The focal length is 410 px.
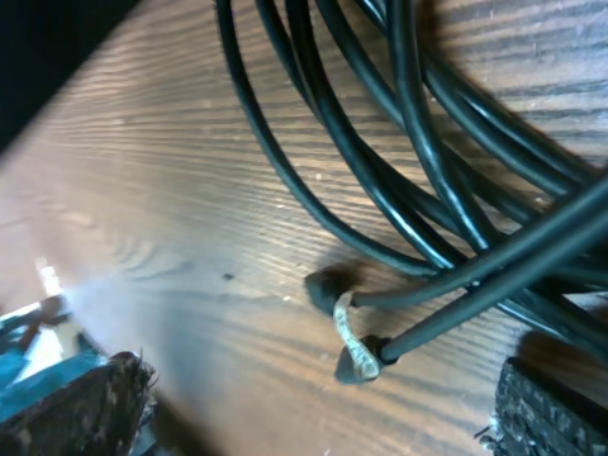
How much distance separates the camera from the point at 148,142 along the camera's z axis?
8.28 inches

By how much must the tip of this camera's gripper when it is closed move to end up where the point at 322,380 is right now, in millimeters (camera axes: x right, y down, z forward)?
(3, 29, 76)

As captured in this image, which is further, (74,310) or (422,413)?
(74,310)

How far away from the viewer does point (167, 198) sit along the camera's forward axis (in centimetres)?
22.0

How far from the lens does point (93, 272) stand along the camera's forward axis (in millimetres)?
452

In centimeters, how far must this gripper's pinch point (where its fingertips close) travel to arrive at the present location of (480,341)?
4.1

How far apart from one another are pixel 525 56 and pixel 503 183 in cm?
2.5

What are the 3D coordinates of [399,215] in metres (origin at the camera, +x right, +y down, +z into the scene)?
(0.022, -0.003, 0.092)

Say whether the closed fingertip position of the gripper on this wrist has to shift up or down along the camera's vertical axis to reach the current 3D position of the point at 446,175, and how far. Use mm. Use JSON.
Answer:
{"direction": "up", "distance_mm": 45}

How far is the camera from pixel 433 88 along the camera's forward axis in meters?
0.082

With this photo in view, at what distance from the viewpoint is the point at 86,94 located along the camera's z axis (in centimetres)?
25.3

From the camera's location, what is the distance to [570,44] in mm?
66

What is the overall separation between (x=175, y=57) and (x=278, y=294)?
0.102m

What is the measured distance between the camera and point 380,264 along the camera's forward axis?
11.9cm

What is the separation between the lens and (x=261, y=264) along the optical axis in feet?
0.562

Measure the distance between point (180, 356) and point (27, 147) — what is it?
316 millimetres

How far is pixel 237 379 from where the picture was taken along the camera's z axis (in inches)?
9.61

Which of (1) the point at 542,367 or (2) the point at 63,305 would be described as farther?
(2) the point at 63,305

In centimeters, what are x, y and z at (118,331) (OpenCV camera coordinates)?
(-20.5, 11.5, 46.6)

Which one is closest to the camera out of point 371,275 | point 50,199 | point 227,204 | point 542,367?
point 542,367

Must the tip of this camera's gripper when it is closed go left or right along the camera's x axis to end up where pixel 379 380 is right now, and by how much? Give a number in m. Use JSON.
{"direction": "right", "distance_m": 0.021}

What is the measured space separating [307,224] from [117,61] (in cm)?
13.8

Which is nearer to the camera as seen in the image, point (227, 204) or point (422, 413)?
point (422, 413)

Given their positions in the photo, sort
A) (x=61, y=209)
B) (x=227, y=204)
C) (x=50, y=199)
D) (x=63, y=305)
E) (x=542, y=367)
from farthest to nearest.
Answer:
(x=63, y=305)
(x=50, y=199)
(x=61, y=209)
(x=227, y=204)
(x=542, y=367)

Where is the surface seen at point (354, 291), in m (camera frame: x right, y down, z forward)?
(0.016, 0.020, 0.131)

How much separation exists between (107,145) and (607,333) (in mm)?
268

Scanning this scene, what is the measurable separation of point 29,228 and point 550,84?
84.0 cm
